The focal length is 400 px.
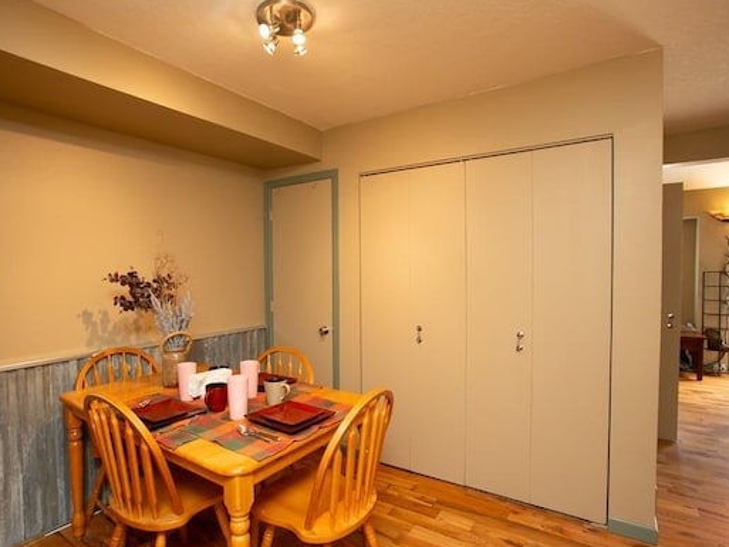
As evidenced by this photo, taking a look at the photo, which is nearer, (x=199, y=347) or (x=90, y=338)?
(x=90, y=338)

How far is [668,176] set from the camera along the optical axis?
4642 millimetres

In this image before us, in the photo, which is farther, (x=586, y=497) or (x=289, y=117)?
(x=289, y=117)

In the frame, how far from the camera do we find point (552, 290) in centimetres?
230

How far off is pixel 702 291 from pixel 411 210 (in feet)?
18.0

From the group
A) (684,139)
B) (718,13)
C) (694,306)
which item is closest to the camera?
(718,13)

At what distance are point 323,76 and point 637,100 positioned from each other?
1.61m

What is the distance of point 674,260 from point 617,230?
1.59 meters

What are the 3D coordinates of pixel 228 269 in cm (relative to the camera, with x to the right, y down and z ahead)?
(-106, -3, 303)

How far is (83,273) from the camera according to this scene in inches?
85.2

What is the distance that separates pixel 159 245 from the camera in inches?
100

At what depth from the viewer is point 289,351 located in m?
2.42

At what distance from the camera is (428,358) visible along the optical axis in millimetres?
2654

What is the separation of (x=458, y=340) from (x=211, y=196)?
6.65ft

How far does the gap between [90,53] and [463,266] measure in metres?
2.21

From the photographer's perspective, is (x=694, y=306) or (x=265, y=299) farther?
(x=694, y=306)

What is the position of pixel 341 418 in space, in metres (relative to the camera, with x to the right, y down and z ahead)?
(-0.10, 0.62, 1.68)

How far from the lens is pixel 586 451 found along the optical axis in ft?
7.25

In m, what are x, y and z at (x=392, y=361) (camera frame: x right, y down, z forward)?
(0.19, 0.62, 2.79)

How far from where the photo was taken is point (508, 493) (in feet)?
7.88

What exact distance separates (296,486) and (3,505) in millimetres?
1483

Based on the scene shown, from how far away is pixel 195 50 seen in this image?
1958 mm

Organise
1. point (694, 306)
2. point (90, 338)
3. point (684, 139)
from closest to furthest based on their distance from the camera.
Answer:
point (90, 338) < point (684, 139) < point (694, 306)
